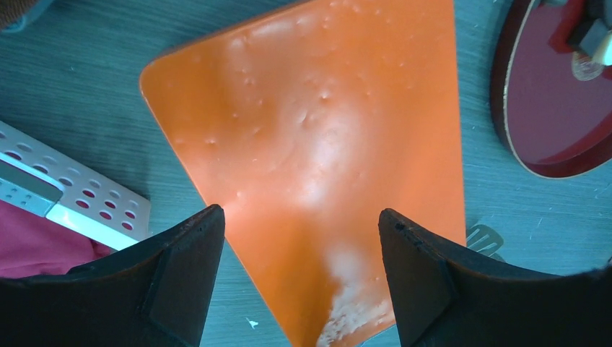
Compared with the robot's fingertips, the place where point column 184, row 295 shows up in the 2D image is lower.
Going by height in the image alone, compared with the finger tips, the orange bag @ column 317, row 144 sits higher.
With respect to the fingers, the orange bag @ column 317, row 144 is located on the right.
